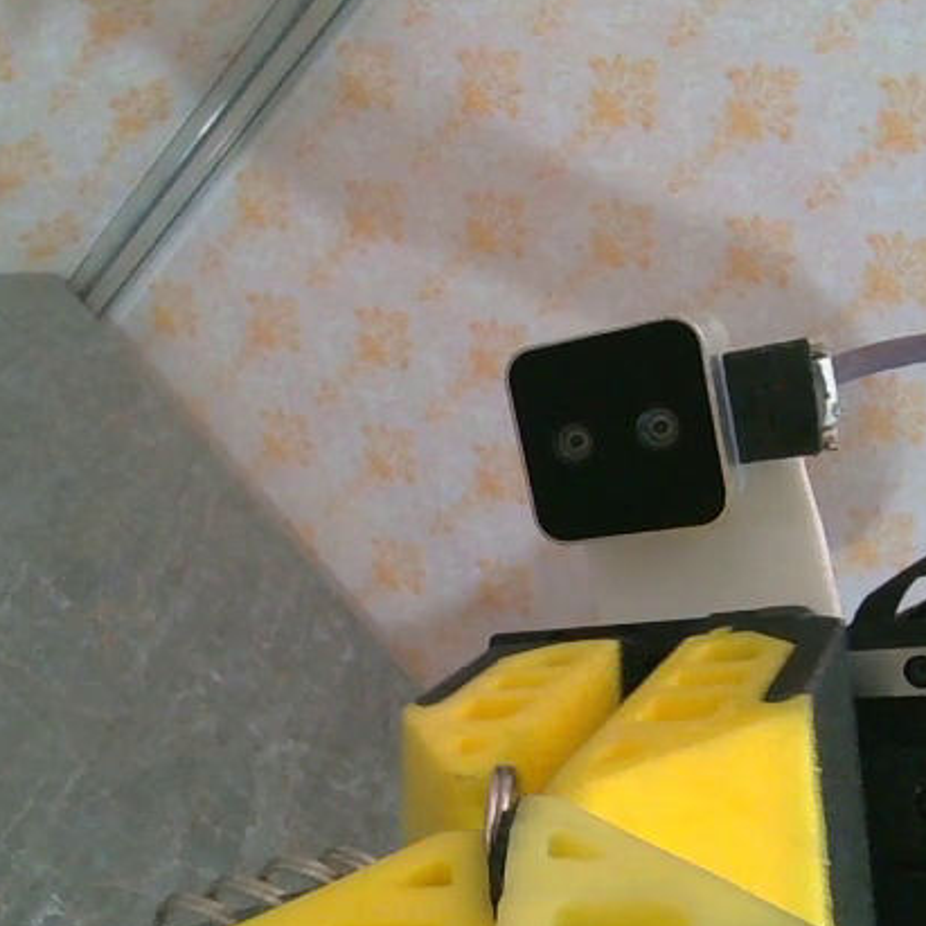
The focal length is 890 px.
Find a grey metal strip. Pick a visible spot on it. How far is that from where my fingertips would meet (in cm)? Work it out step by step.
Where the fingertips would meet: pixel (498, 852), depth ≈ 9.4 cm
Grey metal strip: pixel (174, 194), depth ≈ 68.6 cm
Forward = object depth - fingertip depth = 68.6 - 9.4 = 59.2 cm
Right of the fingertips ≈ -24.4 cm
Down from the fingertips ≈ -29.2 cm
Straight-line distance = √(forward² + right² + down²) = √(59.2² + (-24.4)² + (-29.2)²) = 70.4 cm
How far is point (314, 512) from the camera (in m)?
0.756
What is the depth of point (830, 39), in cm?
55.7
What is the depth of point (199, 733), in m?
0.523
